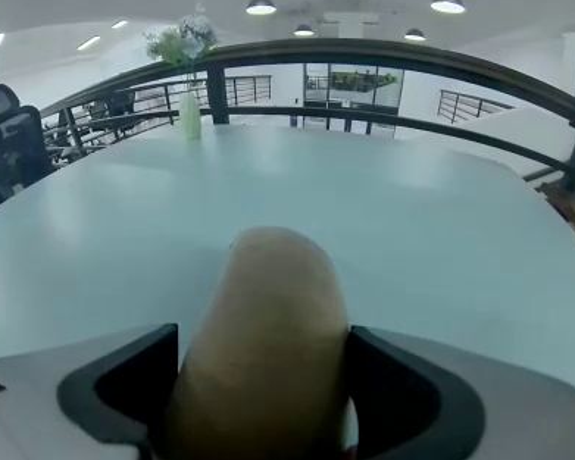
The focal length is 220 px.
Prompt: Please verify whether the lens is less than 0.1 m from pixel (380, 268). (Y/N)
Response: N

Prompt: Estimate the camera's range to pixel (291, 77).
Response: about 5.98 m

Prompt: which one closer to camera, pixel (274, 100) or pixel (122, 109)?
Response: pixel (122, 109)

